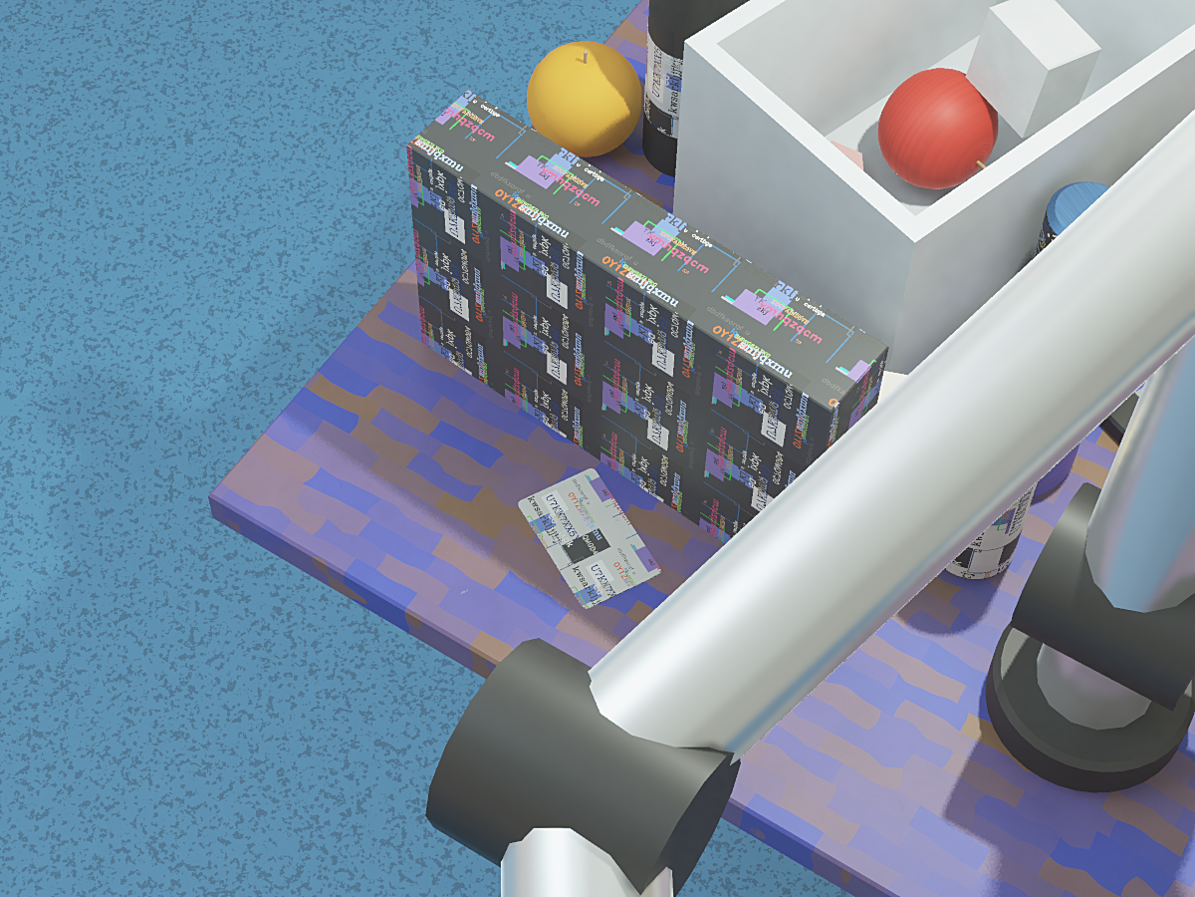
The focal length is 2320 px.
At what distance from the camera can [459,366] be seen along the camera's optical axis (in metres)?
1.477

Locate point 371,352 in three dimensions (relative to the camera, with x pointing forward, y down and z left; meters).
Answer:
(1.485, -0.061, 0.144)

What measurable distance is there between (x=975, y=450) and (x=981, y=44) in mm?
633

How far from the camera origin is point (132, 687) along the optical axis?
92.44 inches

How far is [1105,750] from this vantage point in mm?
1300

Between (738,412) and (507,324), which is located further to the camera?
(507,324)

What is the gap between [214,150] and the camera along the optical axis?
2.737 metres

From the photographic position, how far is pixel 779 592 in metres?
0.918

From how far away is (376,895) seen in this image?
2230 millimetres

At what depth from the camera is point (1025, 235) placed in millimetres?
1431

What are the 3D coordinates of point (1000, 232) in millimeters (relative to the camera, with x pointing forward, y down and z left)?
(1401, -130, -243)

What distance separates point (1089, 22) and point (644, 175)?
1.033 feet

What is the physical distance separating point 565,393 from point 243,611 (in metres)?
1.066

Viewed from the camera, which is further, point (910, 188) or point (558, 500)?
point (910, 188)

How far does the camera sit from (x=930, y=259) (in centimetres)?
135.6

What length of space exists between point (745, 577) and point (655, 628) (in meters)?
0.042

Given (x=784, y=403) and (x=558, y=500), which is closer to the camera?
(x=784, y=403)

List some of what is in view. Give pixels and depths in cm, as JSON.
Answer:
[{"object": "card", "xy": [589, 538], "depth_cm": 141.0}, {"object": "block", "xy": [1032, 63], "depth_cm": 145.3}]
